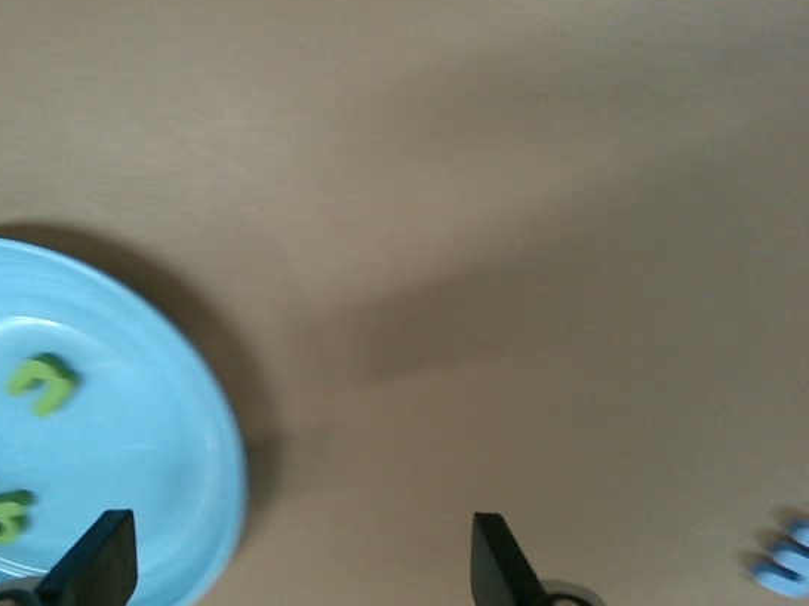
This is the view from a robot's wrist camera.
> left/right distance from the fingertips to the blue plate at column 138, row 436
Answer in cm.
I'd say 8.2 centimeters left.
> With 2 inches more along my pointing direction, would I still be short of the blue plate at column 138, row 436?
yes
